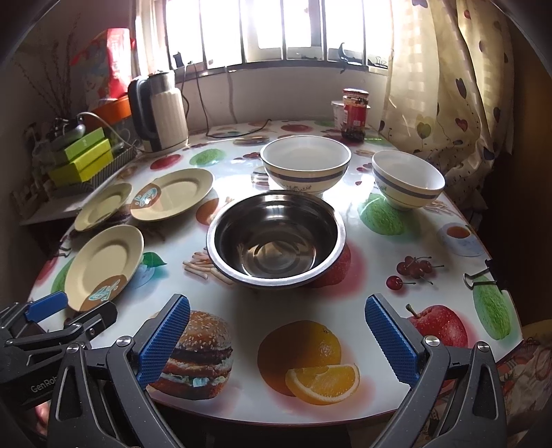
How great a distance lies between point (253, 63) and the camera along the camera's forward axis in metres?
0.55

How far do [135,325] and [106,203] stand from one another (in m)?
0.31

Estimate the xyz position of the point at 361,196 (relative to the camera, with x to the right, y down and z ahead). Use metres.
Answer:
(0.128, -0.056, 0.296)

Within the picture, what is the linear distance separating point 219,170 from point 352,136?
345mm

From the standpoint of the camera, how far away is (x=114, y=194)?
348 millimetres

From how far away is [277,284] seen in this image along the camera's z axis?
0.15 metres

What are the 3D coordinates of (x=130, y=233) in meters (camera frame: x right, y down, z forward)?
(-0.206, -0.002, 0.250)

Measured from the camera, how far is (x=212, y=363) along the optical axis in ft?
0.47

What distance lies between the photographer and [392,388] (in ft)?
0.37

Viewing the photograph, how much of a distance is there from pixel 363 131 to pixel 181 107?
0.51 metres

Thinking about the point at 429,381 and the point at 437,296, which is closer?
the point at 429,381

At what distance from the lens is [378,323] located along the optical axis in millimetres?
89

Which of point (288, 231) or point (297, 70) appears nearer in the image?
point (288, 231)

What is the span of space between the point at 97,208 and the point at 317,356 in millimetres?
464

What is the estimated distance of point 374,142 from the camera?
19.23 inches

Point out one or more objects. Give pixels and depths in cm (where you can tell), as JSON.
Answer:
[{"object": "steel bowl", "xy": [276, 237], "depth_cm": 23.6}, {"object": "smaller striped bowl", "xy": [407, 182]}, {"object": "electric kettle", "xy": [159, 110], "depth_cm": 42.7}, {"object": "red-lidded jar", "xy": [354, 114], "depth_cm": 43.6}, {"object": "large striped bowl", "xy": [305, 165]}, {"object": "round table", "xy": [345, 396], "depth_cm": 11.7}]

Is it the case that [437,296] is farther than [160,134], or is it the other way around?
[160,134]

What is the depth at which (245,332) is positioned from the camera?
16.3 centimetres
